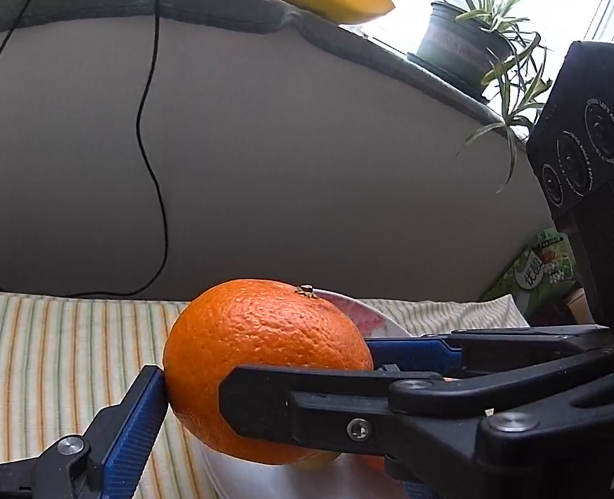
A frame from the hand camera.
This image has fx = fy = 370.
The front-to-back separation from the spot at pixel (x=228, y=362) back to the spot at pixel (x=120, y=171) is 228 millimeters.
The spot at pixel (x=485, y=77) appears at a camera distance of 375 millimeters.
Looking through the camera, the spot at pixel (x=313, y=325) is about 108 millimeters away.
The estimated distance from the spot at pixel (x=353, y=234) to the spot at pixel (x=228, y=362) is 435 millimeters.
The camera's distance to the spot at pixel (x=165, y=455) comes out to 154 millimeters.
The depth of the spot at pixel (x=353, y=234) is 518 millimeters.
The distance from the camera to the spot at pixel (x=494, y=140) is 489 millimeters.
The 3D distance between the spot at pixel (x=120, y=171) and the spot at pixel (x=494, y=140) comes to 498 millimeters.
